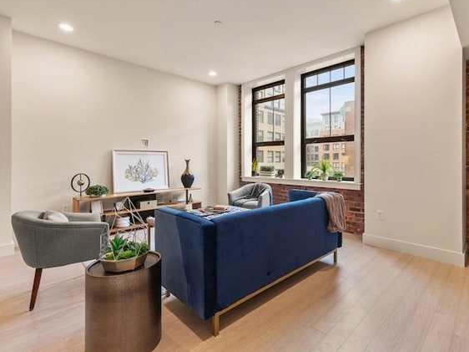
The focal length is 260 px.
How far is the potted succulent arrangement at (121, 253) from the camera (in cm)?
162.7
